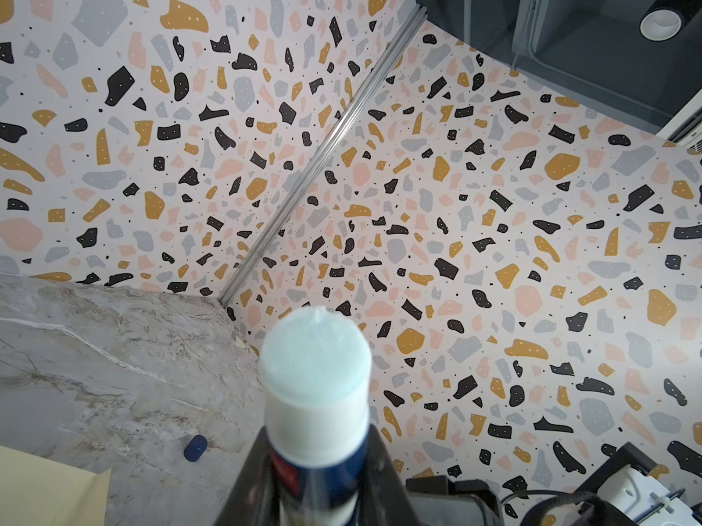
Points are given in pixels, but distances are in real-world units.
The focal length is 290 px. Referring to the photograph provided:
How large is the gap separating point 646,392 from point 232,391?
0.795 metres

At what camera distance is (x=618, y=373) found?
0.610 m

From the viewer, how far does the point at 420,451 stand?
0.673 metres

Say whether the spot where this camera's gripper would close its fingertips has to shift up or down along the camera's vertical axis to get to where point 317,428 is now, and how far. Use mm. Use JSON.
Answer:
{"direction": "up", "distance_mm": 24}

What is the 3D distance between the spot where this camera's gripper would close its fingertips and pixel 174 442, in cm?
45.7

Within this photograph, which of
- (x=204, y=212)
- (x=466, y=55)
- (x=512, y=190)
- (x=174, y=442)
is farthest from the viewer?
(x=466, y=55)

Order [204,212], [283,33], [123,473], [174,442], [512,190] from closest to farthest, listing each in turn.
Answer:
[123,473], [174,442], [283,33], [204,212], [512,190]

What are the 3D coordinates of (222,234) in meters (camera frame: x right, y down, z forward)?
(-0.346, -0.070, 0.759)

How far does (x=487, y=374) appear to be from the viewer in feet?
2.199

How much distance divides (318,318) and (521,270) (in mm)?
735

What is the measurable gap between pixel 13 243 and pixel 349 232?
672 mm

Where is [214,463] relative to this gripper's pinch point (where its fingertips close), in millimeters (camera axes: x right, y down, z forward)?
(-206, 240, 342)

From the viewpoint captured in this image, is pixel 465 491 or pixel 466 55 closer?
pixel 465 491

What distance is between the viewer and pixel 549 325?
659mm

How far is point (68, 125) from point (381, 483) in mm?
609

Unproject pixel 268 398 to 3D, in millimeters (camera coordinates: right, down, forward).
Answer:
(-17, 26, 58)

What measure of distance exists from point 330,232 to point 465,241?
0.348 metres

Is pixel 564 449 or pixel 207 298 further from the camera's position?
pixel 207 298

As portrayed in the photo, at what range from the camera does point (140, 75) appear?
1.484 ft

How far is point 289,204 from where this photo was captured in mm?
863

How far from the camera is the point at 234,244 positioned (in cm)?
81.2

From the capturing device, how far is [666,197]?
2.133ft

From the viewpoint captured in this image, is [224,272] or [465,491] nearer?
[465,491]

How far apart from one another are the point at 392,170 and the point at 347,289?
1.060 ft

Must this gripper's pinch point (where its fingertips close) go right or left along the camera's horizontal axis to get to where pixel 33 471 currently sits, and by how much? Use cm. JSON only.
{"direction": "left", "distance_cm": 33.3}

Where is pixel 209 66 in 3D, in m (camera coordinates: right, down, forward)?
(-0.258, -0.331, 0.525)

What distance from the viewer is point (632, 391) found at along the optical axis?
59.9 cm
